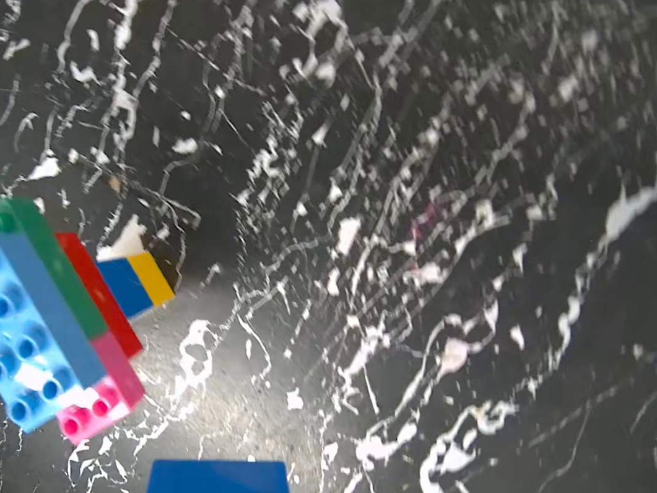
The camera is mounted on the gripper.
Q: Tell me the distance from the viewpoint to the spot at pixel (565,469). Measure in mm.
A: 277mm.
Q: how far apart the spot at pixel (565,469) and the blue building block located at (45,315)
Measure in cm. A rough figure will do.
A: 30cm.
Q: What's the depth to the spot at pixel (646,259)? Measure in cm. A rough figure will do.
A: 27cm.
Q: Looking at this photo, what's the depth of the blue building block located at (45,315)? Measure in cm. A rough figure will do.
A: 13cm.
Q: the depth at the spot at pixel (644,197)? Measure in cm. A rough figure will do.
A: 27cm.
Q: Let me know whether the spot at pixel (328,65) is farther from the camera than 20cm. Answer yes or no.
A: Yes.
